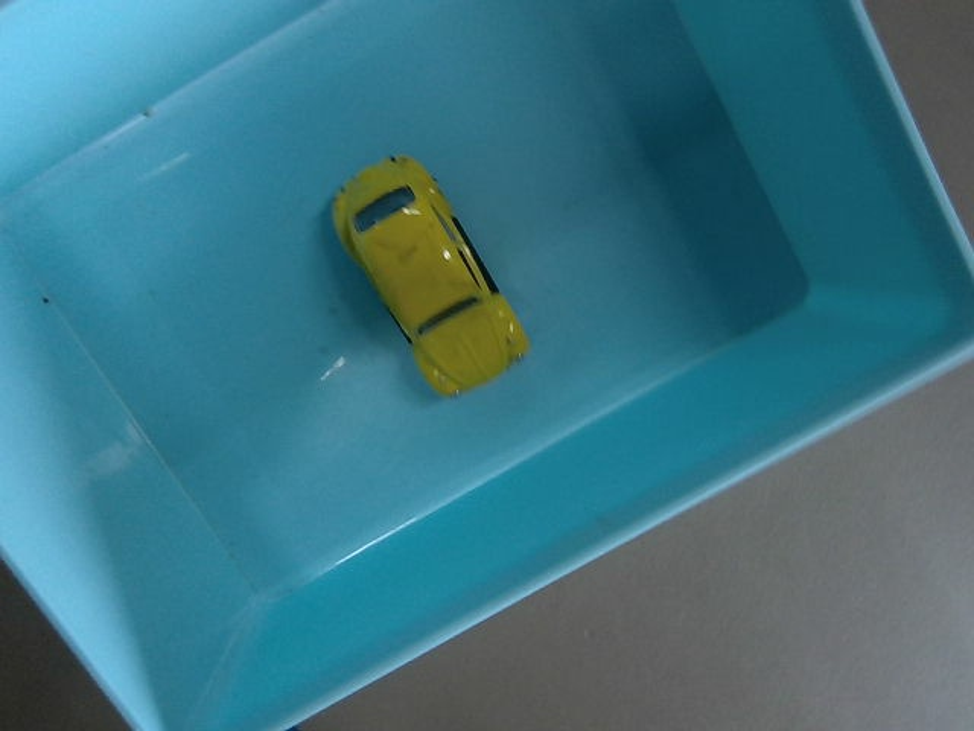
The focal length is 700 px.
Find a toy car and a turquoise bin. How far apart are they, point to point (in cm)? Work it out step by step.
Toy car: pixel (397, 224), depth ≈ 27.6 cm
Turquoise bin: pixel (251, 517), depth ≈ 33.1 cm
Difference across the image ≈ 14.7 cm
Depth difference = 33.1 − 27.6 = 5.5 cm
Distance = √(difference across the image² + depth difference²) = √(14.7² + 5.5²) = 15.7 cm
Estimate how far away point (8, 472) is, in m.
0.24
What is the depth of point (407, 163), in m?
0.29
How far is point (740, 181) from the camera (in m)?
0.31
